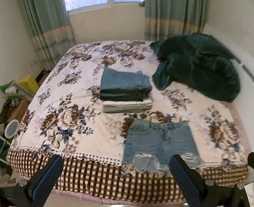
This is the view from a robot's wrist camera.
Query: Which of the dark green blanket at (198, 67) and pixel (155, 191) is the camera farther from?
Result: dark green blanket at (198, 67)
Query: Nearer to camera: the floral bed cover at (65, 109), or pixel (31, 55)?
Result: floral bed cover at (65, 109)
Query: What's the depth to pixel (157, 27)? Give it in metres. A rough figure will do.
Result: 1.57
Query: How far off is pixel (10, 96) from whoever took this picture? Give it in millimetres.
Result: 1171
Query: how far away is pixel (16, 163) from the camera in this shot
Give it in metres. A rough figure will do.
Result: 0.54
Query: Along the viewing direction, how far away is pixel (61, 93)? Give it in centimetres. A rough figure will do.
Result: 96
